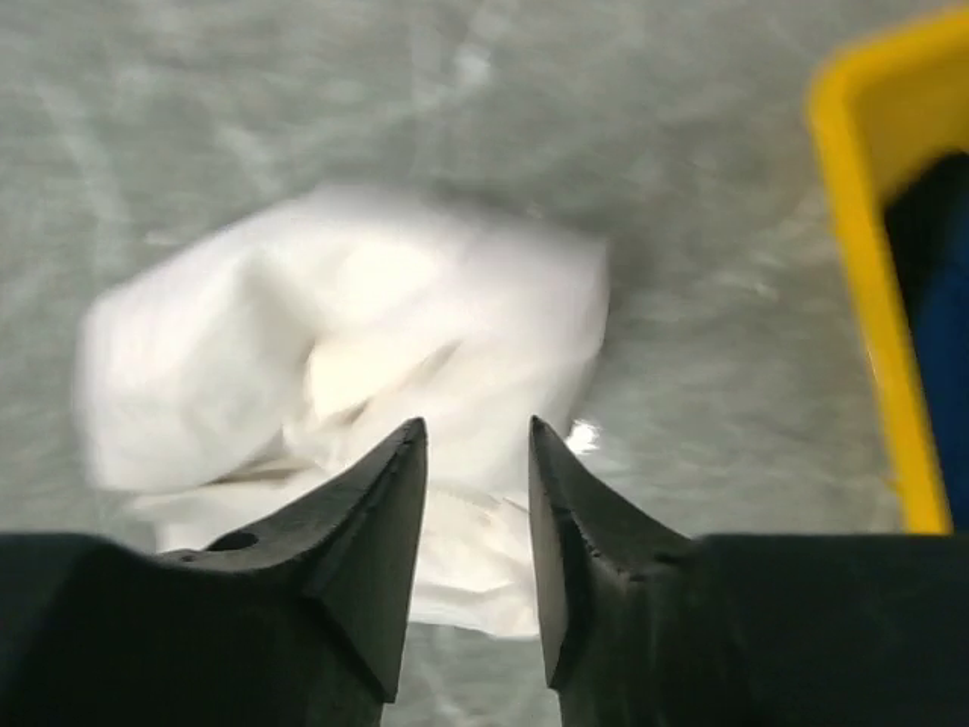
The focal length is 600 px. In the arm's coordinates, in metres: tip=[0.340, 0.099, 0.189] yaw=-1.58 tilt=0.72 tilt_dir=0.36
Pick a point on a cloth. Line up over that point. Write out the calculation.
Cloth: at (244, 370)
Where the gripper would land: (572, 344)
Offset right in the picture ~ -0.165 m
Offset up in the picture ~ -0.020 m
Picture right, in the arm's axes = (cos(yaw), sin(yaw)) = (cos(-1.58), sin(-1.58)) = (-0.009, -1.000)
Picture up, in the arm's axes = (-sin(yaw), cos(yaw)) = (1.000, -0.009)
Move = offset right * picture right + offset up * picture up = -0.165 * (-0.009, -1.000) + (-0.020) * (1.000, -0.009) = (-0.019, 0.165) m
New position = tip + move = (0.340, 0.099) + (-0.019, 0.165) = (0.321, 0.264) m
Distance to move = sqrt((-0.019)**2 + 0.165**2) = 0.166 m
Already lined up (within 0.02 m)? 0.166 >= 0.02, so no
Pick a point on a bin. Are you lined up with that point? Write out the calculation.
Bin: at (889, 102)
Where the gripper would land: (572, 344)
Offset right in the picture ~ 0.124 m
Offset up in the picture ~ 0.102 m
Picture right, in the arm's axes = (cos(yaw), sin(yaw)) = (cos(-1.58), sin(-1.58)) = (-0.009, -1.000)
Picture up, in the arm's axes = (-sin(yaw), cos(yaw)) = (1.000, -0.009)
Move = offset right * picture right + offset up * picture up = 0.124 * (-0.009, -1.000) + 0.102 * (1.000, -0.009) = (0.101, -0.125) m
New position = tip + move = (0.340, 0.099) + (0.101, -0.125) = (0.441, -0.026) m
Distance to move = sqrt(0.101**2 + (-0.125)**2) = 0.161 m
Lined up (within 0.02 m)? 0.161 >= 0.02, so no
